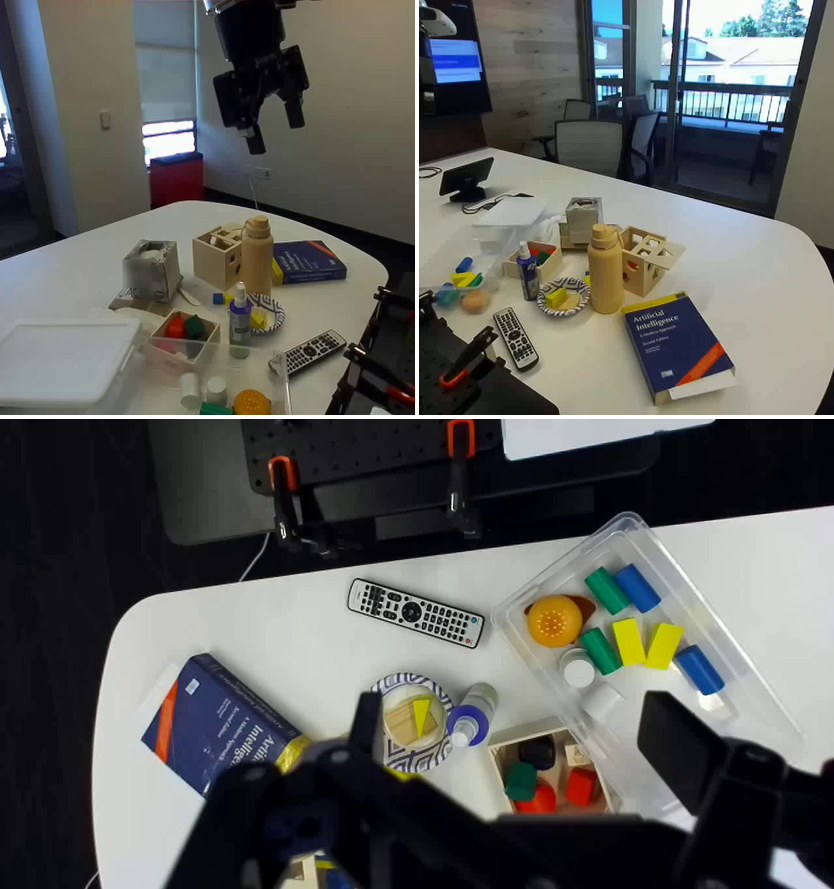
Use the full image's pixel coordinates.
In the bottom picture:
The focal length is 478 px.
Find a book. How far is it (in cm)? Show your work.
Position in the image: (224, 726)
Opposite edges: (179, 776), (251, 690)
Span in pixels = √((251 − 179)² + (776 − 690)²) = 112 px
Physical span ≈ 19.1 cm
Depth = focal length × physical span ÷ span in pixels = 478 × 19.1 ÷ 112 = 81.5 cm
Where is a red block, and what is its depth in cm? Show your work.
Position in the image: (581, 787)
Opposite edges: (578, 806), (582, 769)
Span in pixels = √((582 − 578)² + (806 − 769)²) = 37 px
Physical span ≈ 5.2 cm
Depth = focal length × physical span ÷ span in pixels = 478 × 5.2 ÷ 37 = 67.2 cm
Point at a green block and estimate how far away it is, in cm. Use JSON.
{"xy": [522, 782], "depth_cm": 63.1}
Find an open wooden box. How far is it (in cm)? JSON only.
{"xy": [530, 734], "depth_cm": 64.9}
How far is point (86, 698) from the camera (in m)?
1.891
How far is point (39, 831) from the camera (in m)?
2.050
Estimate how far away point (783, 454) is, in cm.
112.9
